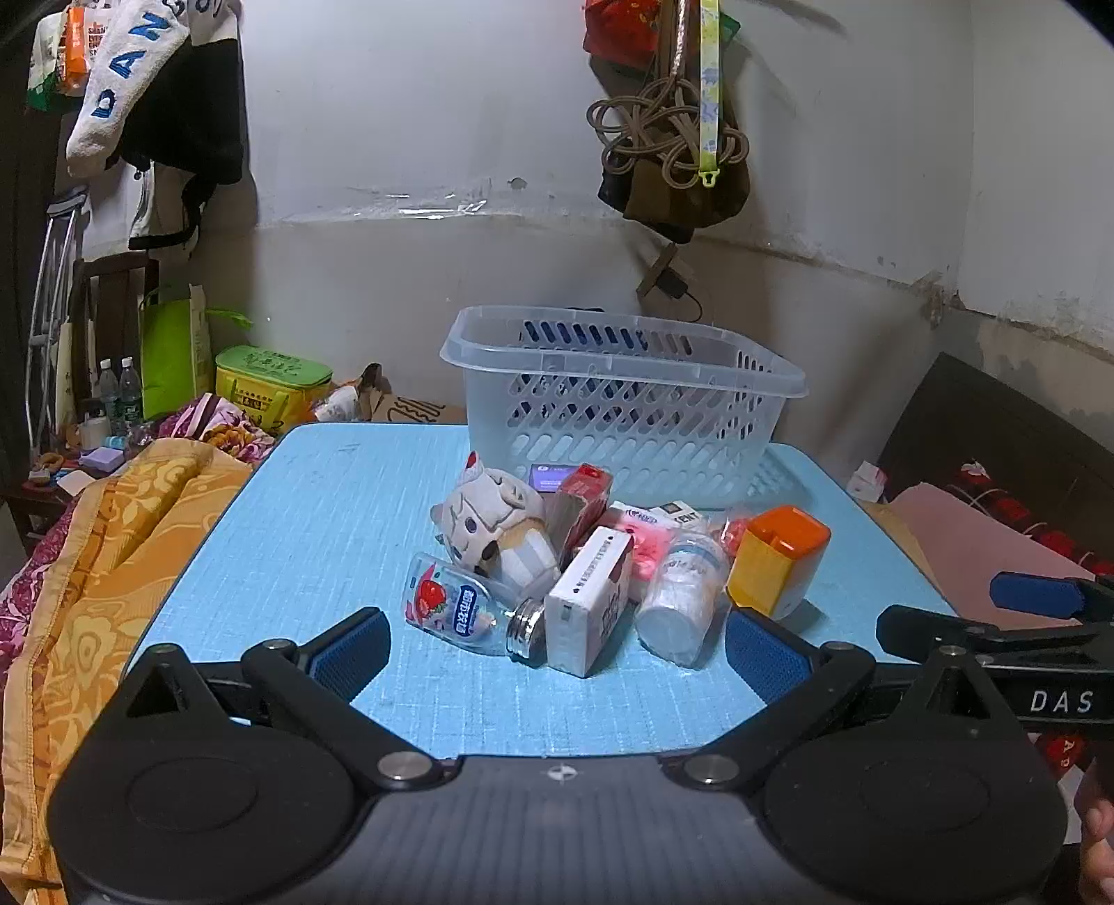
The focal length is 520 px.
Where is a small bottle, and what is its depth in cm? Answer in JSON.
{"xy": [463, 613], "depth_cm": 26.6}
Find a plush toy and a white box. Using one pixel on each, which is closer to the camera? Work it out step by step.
Plush toy: at (493, 521), depth ≈ 29.0 cm
White box: at (589, 602), depth ≈ 24.0 cm
Depths: 24.0 < 29.0
Answer: white box
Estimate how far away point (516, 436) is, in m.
0.372
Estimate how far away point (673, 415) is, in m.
0.369
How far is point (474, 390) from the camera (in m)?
0.356
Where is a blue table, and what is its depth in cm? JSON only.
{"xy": [312, 528], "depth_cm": 35.1}
